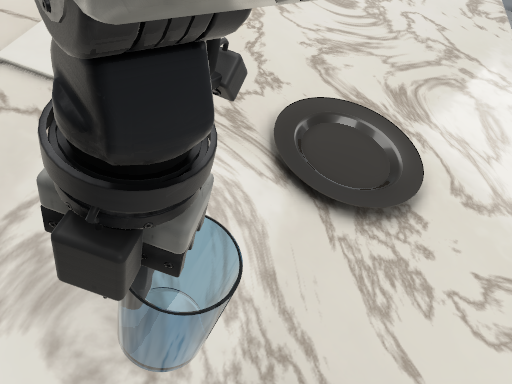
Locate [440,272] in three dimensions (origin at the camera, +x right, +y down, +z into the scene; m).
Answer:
(0.222, 0.097, 0.546)

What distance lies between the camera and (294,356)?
1.423ft

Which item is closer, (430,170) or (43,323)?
(43,323)

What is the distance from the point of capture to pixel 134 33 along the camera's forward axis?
12.3cm

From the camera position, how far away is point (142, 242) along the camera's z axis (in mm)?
202

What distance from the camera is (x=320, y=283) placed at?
496mm

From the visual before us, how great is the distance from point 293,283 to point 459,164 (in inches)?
14.72

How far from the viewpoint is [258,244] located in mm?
511

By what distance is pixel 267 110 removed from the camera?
26.75 inches

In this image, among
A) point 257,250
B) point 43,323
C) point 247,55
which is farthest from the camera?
point 247,55

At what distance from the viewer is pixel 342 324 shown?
1.537 ft

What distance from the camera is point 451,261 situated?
1.844ft

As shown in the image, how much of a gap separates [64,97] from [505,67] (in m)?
1.037

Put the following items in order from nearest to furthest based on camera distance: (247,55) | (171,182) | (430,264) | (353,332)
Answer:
1. (171,182)
2. (353,332)
3. (430,264)
4. (247,55)

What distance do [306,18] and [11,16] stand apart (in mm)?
527

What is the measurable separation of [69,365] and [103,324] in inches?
1.71

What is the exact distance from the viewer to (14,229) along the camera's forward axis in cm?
45.4

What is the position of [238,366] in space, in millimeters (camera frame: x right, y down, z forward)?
(-16, 159, 415)

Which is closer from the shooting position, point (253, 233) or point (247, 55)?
point (253, 233)

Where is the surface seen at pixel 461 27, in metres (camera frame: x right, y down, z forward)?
(0.480, -0.384, 1.062)

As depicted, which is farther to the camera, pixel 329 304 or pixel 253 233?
pixel 253 233

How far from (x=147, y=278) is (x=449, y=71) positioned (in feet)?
2.746

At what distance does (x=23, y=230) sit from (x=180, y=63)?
1.233 ft
